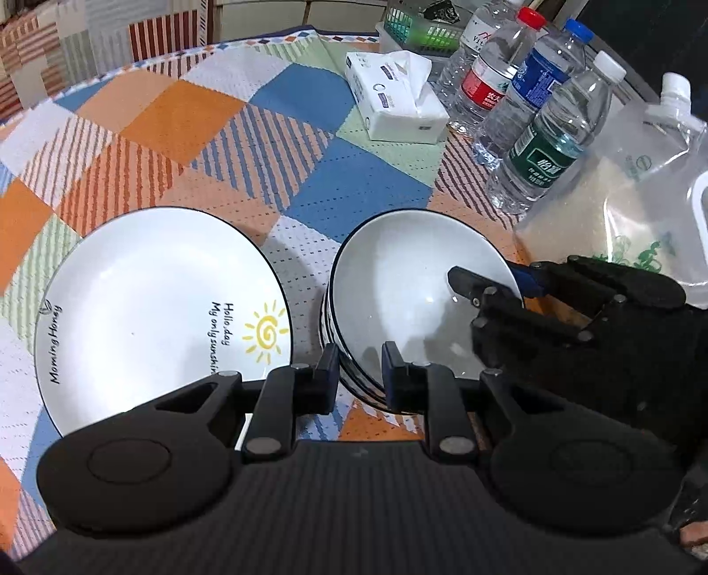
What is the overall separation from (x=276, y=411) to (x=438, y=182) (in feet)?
1.120

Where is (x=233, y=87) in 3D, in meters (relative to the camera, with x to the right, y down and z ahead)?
(-0.162, -0.242, 0.359)

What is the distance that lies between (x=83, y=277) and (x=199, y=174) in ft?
0.515

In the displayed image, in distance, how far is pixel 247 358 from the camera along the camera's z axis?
21.3cm

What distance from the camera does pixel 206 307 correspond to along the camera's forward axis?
223mm

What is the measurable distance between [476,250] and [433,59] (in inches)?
14.62

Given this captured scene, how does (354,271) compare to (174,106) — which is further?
(174,106)

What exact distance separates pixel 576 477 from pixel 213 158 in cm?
36.4

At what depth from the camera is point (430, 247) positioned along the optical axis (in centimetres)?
20.6

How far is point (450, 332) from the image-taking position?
0.671ft

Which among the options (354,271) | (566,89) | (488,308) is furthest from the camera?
(566,89)

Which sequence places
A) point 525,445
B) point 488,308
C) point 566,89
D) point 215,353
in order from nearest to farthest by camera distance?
point 525,445 → point 488,308 → point 215,353 → point 566,89

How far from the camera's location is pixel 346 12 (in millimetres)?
1002

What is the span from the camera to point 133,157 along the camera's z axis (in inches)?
11.24

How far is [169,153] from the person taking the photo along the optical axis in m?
0.298

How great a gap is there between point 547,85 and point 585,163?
0.296ft

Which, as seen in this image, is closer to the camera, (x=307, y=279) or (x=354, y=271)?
(x=354, y=271)

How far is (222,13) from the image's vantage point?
813 mm

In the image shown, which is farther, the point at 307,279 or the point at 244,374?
the point at 307,279

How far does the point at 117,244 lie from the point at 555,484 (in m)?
0.283

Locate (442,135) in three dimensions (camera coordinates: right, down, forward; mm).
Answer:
(112, -185, 406)

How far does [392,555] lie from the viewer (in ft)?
0.112

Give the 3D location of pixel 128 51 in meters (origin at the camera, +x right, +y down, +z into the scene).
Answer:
(-0.807, -0.783, 0.745)
